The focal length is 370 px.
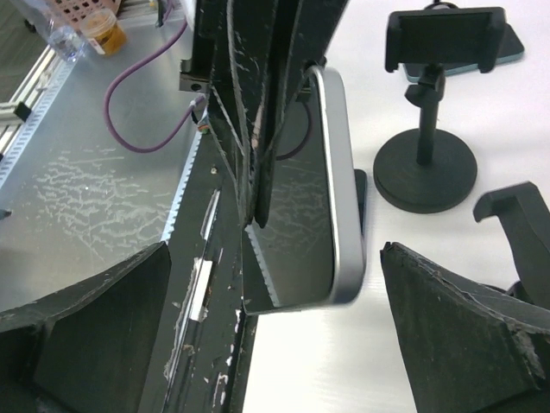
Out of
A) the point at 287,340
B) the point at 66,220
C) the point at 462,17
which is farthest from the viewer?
the point at 66,220

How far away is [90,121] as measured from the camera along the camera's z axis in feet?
2.124

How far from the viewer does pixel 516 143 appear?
16.46 inches

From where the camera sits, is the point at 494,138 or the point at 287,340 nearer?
the point at 287,340

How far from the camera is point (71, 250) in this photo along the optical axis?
19.97 inches

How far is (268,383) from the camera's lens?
14.11 inches

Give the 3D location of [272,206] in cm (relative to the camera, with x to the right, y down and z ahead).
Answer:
(-0.1, 0.0, 17.5)

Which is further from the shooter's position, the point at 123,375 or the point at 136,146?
the point at 136,146

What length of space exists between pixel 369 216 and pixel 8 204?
55.8 cm

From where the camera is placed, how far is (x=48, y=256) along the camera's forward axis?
513 mm

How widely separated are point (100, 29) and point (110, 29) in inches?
0.72

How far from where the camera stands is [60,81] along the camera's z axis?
0.743 m

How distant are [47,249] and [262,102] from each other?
0.477m

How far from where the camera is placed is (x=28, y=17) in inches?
28.54

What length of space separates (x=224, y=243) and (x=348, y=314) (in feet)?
0.556

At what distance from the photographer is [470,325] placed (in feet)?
0.263

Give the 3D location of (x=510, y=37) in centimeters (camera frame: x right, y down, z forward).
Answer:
(31.4, -22.5, 48.9)

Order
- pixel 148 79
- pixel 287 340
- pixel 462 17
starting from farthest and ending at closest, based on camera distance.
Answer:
1. pixel 148 79
2. pixel 287 340
3. pixel 462 17

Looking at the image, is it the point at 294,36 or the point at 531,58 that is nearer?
the point at 294,36

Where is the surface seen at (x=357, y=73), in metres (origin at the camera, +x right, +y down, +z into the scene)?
(0.120, -0.195, 0.542)

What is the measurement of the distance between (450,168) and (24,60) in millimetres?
3069

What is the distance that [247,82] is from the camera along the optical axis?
0.171 meters

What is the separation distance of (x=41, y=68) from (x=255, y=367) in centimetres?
77.9
